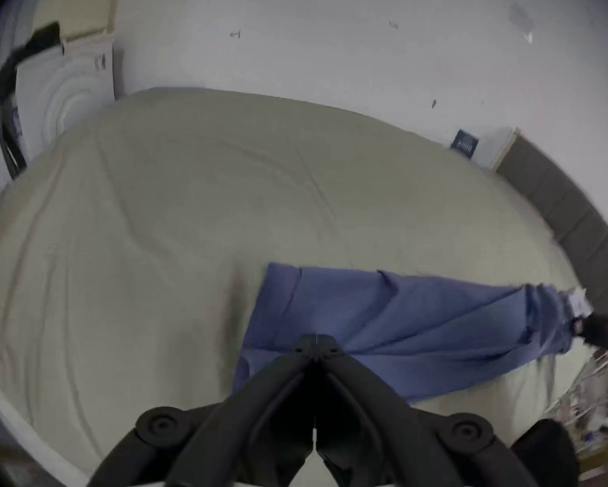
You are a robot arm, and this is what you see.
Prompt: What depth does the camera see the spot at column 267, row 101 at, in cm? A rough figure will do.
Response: 71

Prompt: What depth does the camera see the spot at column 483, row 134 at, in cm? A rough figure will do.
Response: 90

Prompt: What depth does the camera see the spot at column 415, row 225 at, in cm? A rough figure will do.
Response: 35

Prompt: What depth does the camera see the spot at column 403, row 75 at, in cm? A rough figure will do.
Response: 75

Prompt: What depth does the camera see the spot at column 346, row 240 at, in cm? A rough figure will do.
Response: 28

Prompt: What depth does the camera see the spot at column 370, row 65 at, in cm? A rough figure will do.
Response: 74

